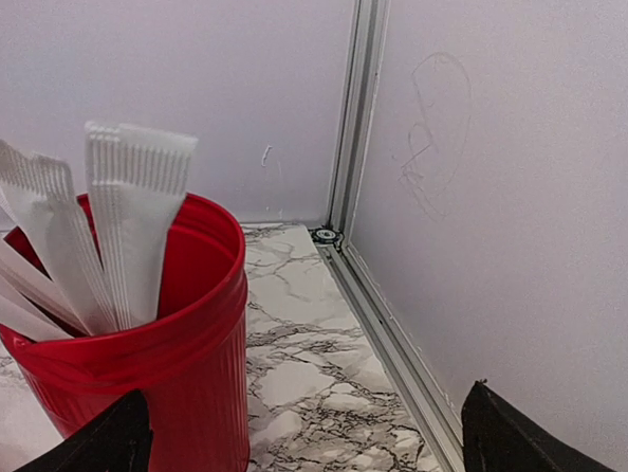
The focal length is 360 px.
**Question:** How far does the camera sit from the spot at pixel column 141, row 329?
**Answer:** ~9.0 cm

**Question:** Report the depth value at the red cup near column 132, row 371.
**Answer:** ~9.2 cm

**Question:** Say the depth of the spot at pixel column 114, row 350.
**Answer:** ~8.7 cm

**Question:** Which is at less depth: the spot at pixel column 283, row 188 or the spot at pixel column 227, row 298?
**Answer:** the spot at pixel column 227, row 298

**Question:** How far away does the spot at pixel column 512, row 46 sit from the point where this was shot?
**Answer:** ~22.0 cm

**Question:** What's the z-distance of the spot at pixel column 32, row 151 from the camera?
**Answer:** ~37.3 cm

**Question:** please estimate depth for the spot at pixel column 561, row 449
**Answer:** ~5.7 cm

